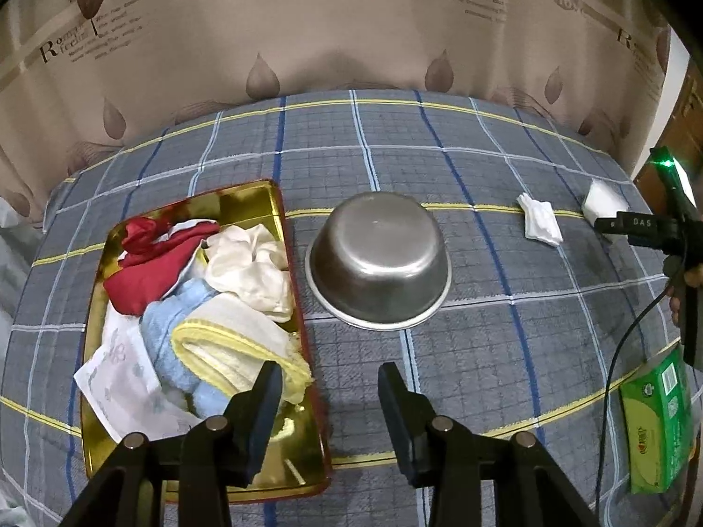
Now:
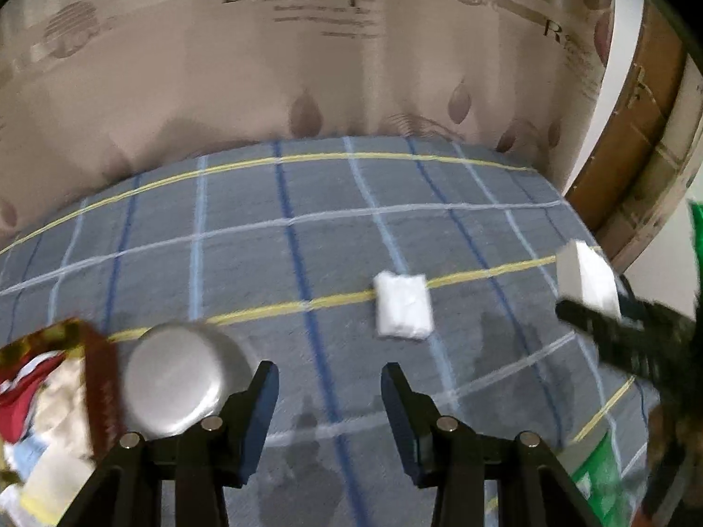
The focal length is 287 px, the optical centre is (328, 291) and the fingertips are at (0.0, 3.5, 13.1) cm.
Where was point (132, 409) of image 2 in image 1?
[347, 257]
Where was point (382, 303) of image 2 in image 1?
[528, 215]
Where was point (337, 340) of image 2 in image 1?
[500, 236]
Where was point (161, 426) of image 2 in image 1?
[385, 270]
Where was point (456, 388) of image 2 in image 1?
[581, 288]
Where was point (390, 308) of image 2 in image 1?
[535, 217]
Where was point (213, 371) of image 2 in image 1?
[432, 231]
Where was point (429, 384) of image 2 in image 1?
[564, 281]
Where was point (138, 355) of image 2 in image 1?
[349, 211]
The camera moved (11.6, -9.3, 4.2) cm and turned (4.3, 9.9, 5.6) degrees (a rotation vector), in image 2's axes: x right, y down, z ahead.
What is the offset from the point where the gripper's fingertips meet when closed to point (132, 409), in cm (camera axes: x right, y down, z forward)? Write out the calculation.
Match in image 1: (347, 257)
Lens distortion: too large to triangulate
Depth by eye ~ 15.7 cm
Right of the camera ~ -14.0 cm
Down from the camera ~ 8.5 cm
From the fingertips = (right, down, depth) - fingertips = (-14.0, 8.5, 15.7) - (0.0, 3.5, 13.1) = (-14.0, 5.0, 2.6) cm
Between the fingers? no
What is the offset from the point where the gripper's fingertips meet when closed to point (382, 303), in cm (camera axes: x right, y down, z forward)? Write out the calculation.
Match in image 1: (528, 215)
Lens distortion: too large to triangulate
Depth by eye ~ 23.8 cm
Right of the camera = (x - centre x) * depth / focal length = (382 - 328) * 23.8 / 287 = 4.5 cm
Down from the camera = (y - centre y) * depth / focal length = (303 - 291) * 23.8 / 287 = 1.0 cm
From the fingertips = (right, down, depth) - fingertips = (4.5, 1.0, 23.8) - (0.0, 3.5, 13.1) = (4.5, -2.5, 10.7) cm
Between the fingers? no
